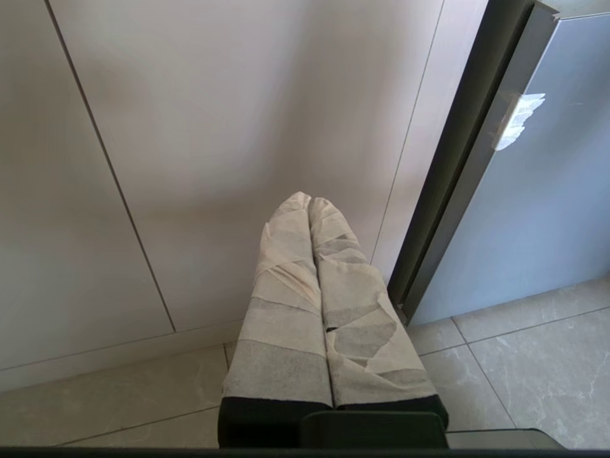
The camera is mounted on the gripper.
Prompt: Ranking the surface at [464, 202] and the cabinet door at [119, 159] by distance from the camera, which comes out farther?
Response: surface at [464, 202]

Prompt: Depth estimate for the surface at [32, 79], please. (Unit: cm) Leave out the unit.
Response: 42.5

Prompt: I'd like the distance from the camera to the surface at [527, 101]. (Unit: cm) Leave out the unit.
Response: 58.6

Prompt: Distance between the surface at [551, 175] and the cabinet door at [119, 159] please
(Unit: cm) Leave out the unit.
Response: 69.5

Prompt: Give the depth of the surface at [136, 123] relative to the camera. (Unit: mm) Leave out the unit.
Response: 504

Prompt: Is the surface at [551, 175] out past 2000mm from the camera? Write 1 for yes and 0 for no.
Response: 0

